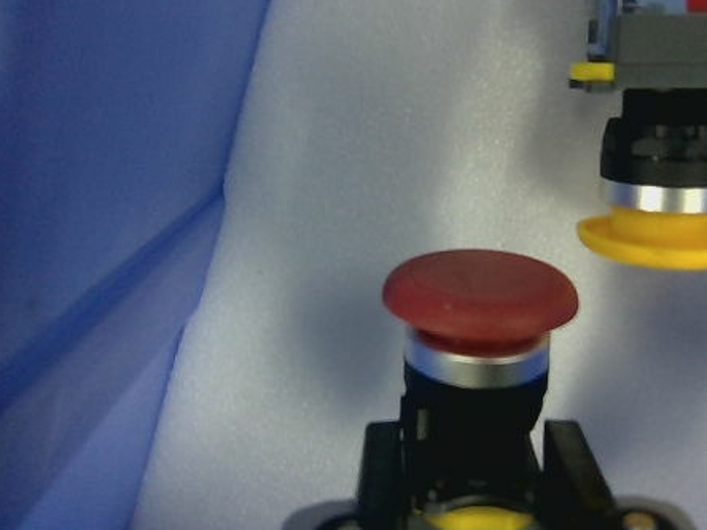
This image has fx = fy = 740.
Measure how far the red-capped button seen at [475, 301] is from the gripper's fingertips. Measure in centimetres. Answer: 4.3 cm.
